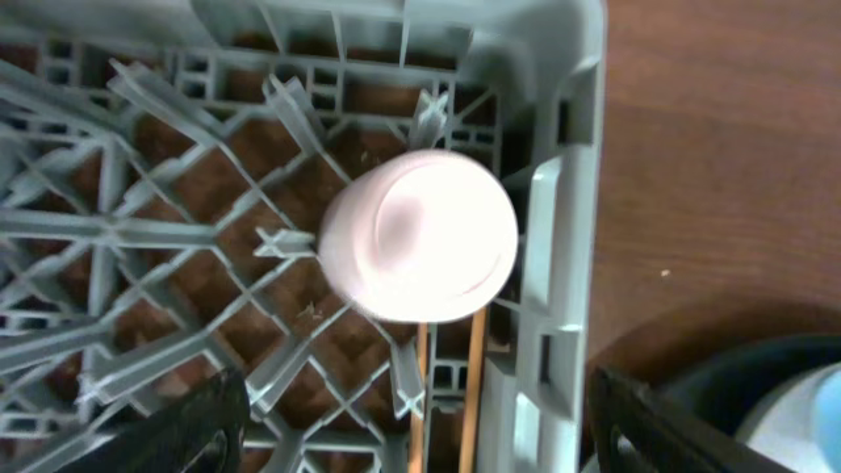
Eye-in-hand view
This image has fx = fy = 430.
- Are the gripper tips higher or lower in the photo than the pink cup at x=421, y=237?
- lower
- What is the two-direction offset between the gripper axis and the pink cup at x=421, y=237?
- right by 0.1 centimetres, up by 1.2 centimetres
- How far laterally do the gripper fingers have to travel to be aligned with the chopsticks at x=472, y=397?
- right by 2.7 centimetres
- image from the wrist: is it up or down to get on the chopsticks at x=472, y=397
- down
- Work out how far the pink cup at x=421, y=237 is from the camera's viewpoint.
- 13.7 centimetres
